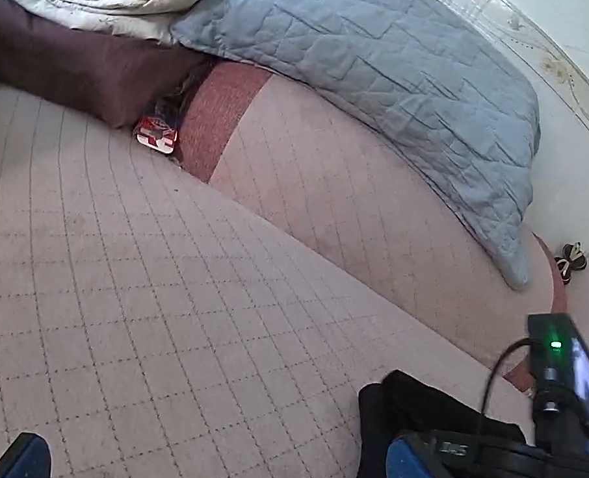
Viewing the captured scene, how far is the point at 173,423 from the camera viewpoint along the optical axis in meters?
0.234

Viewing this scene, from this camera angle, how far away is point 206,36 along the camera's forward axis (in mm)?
538

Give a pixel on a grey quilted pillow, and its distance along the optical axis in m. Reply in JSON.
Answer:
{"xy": [371, 32], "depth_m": 0.522}

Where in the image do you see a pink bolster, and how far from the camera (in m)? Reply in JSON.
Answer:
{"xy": [352, 195], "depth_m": 0.575}

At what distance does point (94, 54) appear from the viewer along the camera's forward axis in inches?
17.61

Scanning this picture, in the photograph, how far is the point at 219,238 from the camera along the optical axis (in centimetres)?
44.8

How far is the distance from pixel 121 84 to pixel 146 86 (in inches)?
1.47

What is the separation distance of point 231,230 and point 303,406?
237 mm

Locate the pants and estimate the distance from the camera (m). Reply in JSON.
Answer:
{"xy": [384, 423], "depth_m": 0.304}

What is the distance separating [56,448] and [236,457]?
0.123 m

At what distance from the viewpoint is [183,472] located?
20.9 cm

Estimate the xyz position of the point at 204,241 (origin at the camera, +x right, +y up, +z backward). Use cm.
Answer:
(-9.7, -0.2, -42.5)

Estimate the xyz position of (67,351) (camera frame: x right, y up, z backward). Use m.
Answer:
(-0.151, -0.072, -0.227)

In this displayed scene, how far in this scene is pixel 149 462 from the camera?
0.201 m

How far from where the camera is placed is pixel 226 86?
56.4cm

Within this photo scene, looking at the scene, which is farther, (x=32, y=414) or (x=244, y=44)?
(x=244, y=44)

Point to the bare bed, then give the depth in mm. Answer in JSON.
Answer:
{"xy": [91, 305], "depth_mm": 271}

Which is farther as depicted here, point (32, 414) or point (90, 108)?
point (90, 108)

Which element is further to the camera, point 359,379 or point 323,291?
point 323,291

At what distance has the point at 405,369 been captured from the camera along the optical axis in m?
0.450

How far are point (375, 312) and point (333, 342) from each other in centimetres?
13.2
